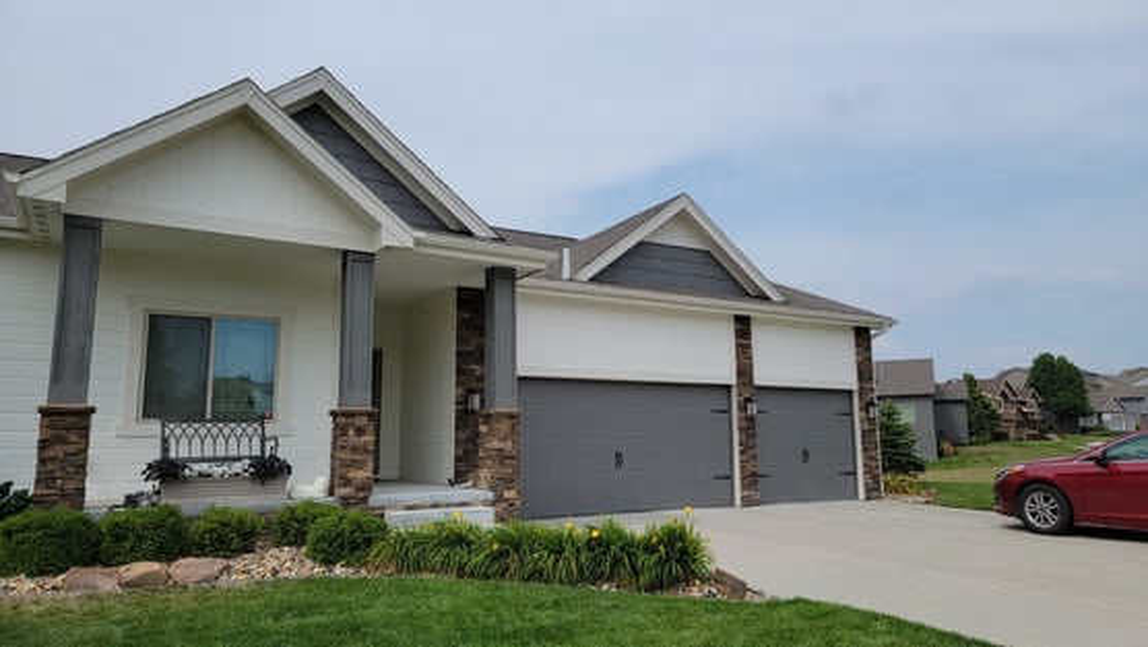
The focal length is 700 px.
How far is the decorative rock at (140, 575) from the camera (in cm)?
564.5
